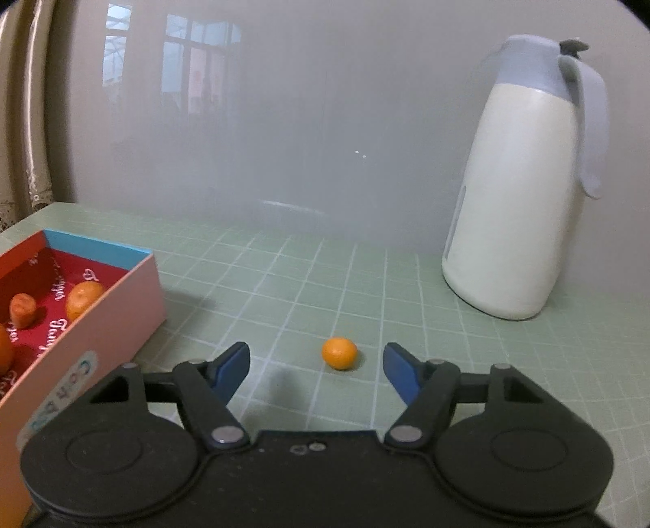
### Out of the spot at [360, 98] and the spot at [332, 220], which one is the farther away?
spot at [332, 220]

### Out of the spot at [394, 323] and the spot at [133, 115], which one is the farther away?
spot at [133, 115]

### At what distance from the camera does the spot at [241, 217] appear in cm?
40.3

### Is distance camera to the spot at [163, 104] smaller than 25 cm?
No

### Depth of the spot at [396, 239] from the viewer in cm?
36.2

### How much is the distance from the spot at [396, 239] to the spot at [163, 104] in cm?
38.3

